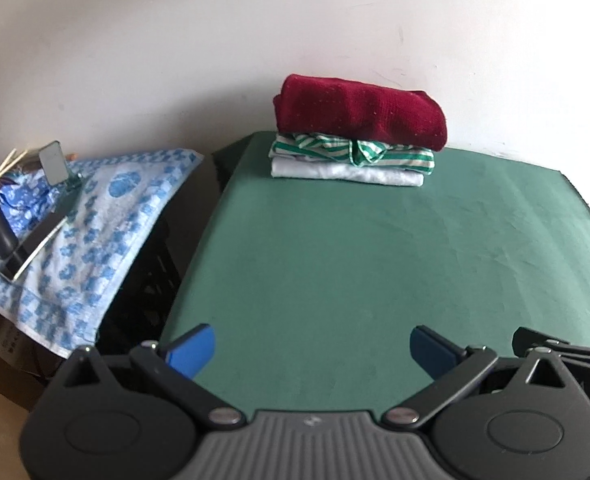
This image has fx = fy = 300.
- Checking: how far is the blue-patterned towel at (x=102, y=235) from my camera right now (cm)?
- 41.6 centimetres, roughly.
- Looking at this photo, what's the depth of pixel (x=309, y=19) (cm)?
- About 46.7 centimetres from the camera.
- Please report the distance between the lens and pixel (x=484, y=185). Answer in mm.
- Pixel (x=484, y=185) sits about 487 millimetres away.
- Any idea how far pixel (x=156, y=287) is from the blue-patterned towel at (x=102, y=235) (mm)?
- Roughly 311 millimetres in a straight line.
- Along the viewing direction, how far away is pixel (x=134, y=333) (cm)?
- Roughly 55.8 centimetres.
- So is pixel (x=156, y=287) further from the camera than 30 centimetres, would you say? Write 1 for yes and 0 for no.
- 1
